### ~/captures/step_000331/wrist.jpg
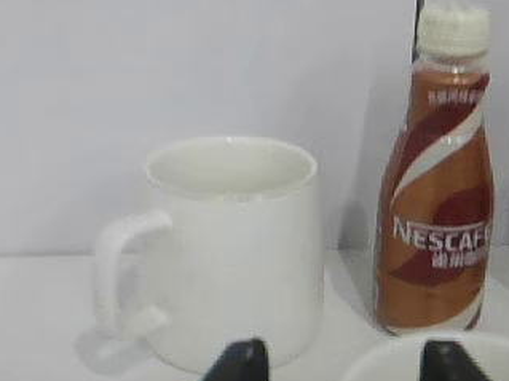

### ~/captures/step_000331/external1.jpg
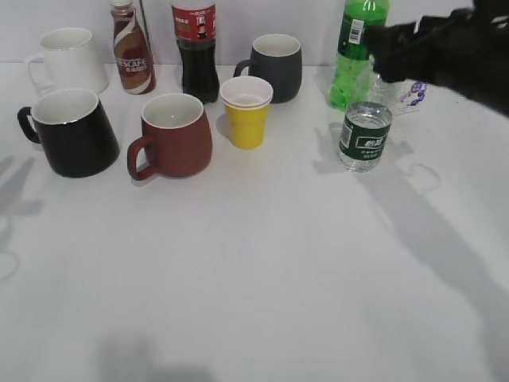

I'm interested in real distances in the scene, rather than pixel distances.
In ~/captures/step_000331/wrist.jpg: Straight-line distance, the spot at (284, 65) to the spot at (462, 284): 15.7 cm.
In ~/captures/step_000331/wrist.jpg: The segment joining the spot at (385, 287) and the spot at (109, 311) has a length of 13.4 cm.
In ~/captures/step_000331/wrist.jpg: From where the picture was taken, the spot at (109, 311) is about 33.7 cm away.
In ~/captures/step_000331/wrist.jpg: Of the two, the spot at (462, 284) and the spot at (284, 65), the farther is the spot at (284, 65).
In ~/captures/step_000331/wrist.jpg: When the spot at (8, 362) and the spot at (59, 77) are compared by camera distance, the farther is the spot at (59, 77).
